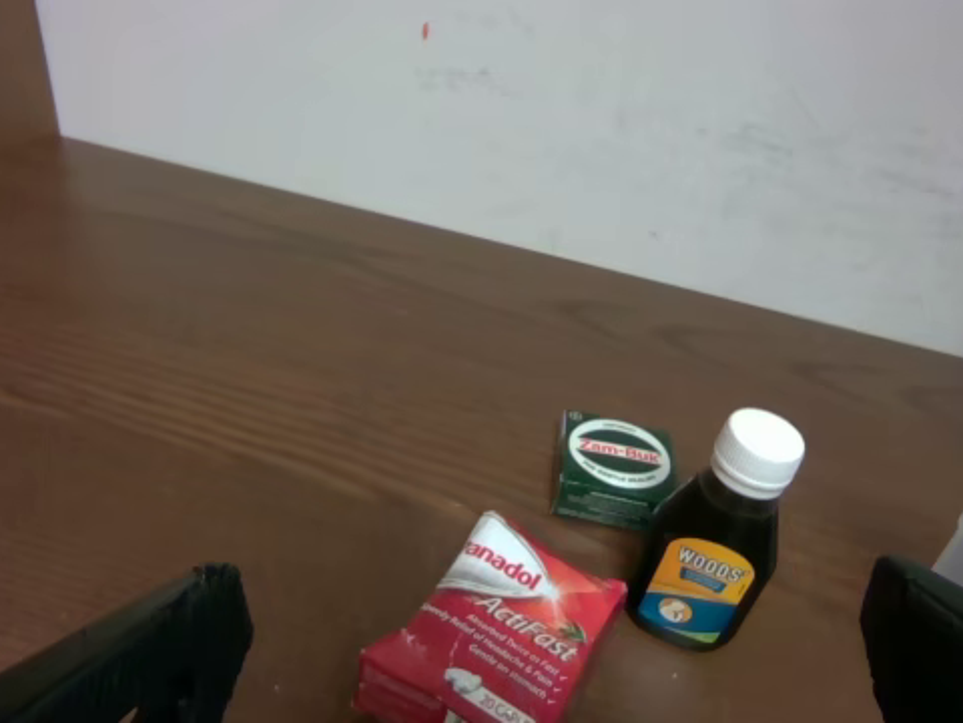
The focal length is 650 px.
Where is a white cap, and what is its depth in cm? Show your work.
Position in the image: (757, 458)
Edge pixels: (738, 493), (776, 416)
Span in the image = √((776 − 738)² + (493 − 416)²) = 86 px
Actual span ≈ 3.3 cm
Depth = focal length × actual span / span in the image = 650 × 3.3 / 86 = 24.9 cm
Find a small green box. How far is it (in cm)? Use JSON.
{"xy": [618, 474], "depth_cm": 33.5}
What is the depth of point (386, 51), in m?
0.552
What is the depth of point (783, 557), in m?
0.346
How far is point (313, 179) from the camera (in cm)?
62.0
